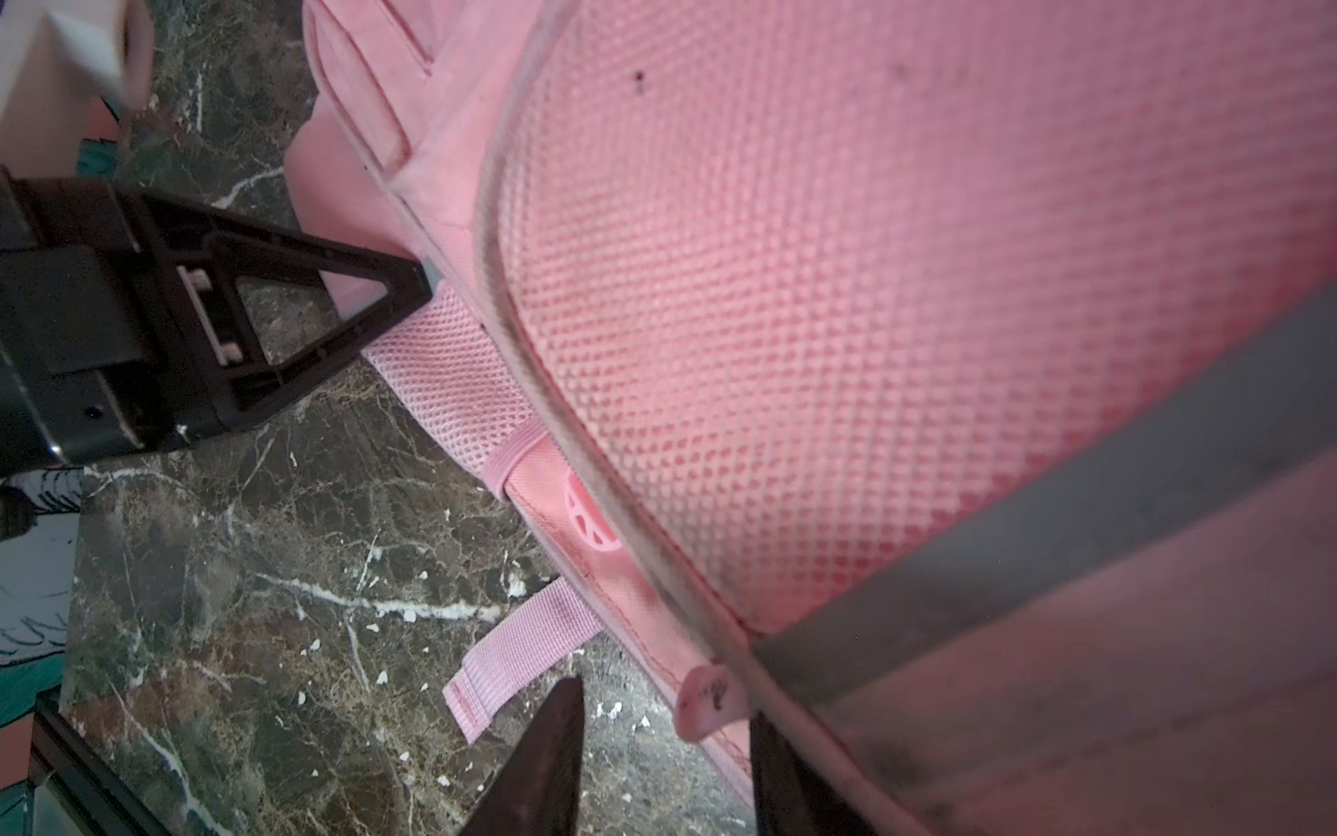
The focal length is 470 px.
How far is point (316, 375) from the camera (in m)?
0.158
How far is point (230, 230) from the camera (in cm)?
14.7
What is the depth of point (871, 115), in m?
0.051
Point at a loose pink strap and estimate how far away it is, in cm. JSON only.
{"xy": [521, 652], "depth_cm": 19.6}
